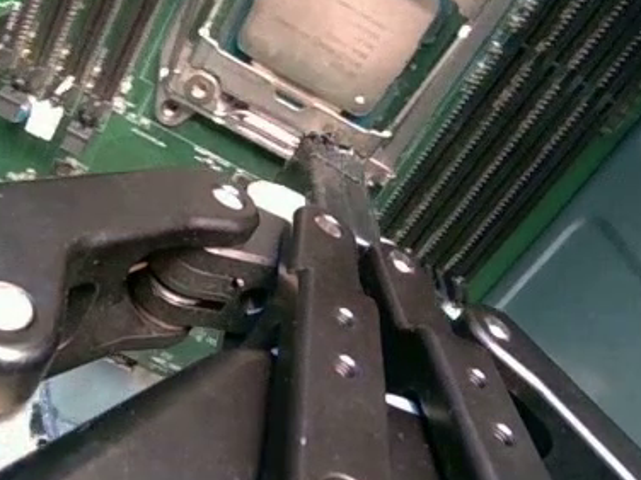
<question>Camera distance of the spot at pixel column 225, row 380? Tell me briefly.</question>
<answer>From the lens, the spot at pixel column 225, row 380 is about 79 millimeters away.</answer>
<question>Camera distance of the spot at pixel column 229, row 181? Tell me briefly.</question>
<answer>From the lens, the spot at pixel column 229, row 181 is about 118 millimeters away.</answer>
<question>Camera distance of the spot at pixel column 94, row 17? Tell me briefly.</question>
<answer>From the lens, the spot at pixel column 94, row 17 is about 179 millimeters away.</answer>
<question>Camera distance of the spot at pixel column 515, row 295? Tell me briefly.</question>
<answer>From the lens, the spot at pixel column 515, row 295 is about 221 millimeters away.</answer>
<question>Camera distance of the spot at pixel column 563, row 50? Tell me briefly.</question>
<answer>From the lens, the spot at pixel column 563, row 50 is about 187 millimeters away.</answer>
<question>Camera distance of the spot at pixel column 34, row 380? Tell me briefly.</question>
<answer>From the lens, the spot at pixel column 34, row 380 is about 68 millimeters away.</answer>
